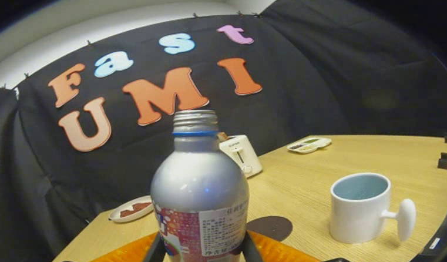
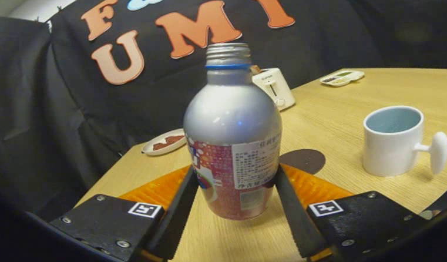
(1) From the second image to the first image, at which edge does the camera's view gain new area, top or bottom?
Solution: Top.
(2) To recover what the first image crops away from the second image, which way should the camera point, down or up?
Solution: Down.
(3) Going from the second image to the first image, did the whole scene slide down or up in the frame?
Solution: Down.
